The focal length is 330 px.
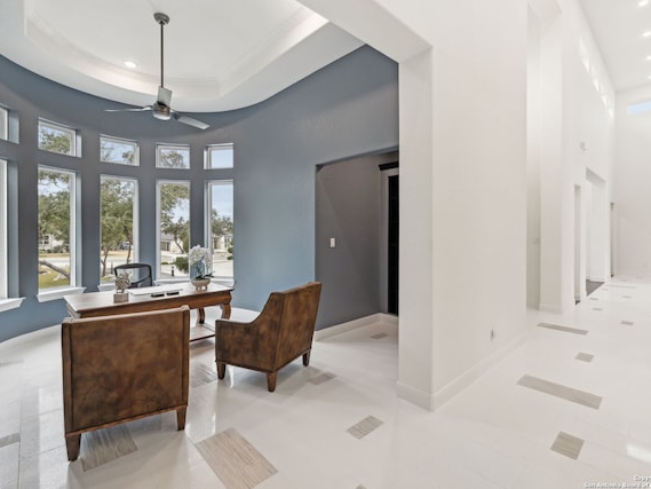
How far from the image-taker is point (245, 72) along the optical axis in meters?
4.55

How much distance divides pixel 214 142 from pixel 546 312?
20.6 feet

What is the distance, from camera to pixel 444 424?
2.33 m

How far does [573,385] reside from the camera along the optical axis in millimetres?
2933

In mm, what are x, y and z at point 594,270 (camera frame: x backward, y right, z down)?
(-8773, 6988, 686)

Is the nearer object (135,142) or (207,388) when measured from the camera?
(207,388)

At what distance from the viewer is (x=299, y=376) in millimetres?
3113

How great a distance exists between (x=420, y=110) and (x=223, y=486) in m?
2.75

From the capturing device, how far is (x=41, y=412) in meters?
2.44

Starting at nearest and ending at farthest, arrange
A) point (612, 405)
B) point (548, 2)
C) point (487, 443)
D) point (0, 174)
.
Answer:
point (487, 443) < point (612, 405) < point (0, 174) < point (548, 2)

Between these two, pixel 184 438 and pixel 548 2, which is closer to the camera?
pixel 184 438

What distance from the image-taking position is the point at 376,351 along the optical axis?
3.82 metres

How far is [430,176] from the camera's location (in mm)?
2465

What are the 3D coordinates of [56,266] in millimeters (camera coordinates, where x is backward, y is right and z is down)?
(-4747, -3986, 322)

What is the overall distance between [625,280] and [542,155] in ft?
19.1

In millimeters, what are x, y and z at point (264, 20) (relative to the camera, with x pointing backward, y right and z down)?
(-3647, -680, -2502)

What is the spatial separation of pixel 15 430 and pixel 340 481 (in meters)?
2.27

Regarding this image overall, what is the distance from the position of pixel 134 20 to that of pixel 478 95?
3737 mm

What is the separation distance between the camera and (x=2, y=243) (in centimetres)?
406

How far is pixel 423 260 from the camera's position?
2.50 meters

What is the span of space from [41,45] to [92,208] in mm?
2228

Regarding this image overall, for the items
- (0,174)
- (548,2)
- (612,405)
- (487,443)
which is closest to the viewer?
(487,443)

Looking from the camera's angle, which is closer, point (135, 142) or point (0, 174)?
point (0, 174)
